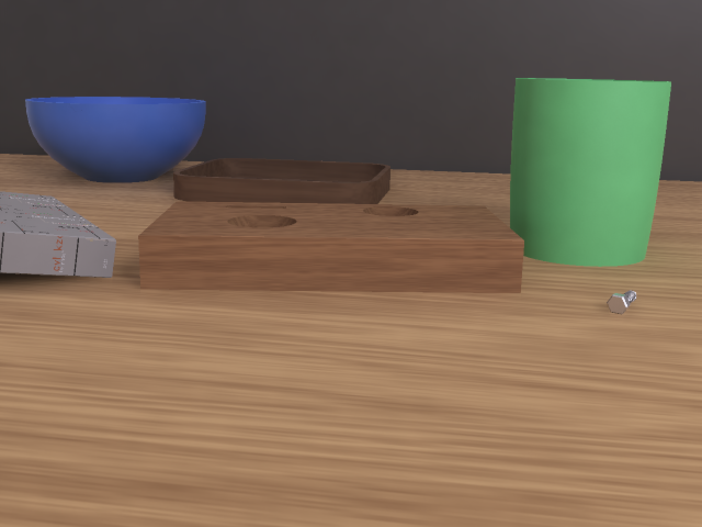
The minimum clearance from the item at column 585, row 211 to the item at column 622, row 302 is 8.1 cm.
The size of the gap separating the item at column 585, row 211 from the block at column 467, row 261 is 1.8 cm.
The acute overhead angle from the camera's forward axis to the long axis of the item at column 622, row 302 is 37°.
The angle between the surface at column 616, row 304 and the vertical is 0°.
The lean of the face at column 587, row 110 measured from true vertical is 0°.
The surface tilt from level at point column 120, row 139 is 69°.
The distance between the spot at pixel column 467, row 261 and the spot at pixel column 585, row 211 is 10.5 cm.
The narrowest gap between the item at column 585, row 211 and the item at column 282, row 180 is 16.2 cm.
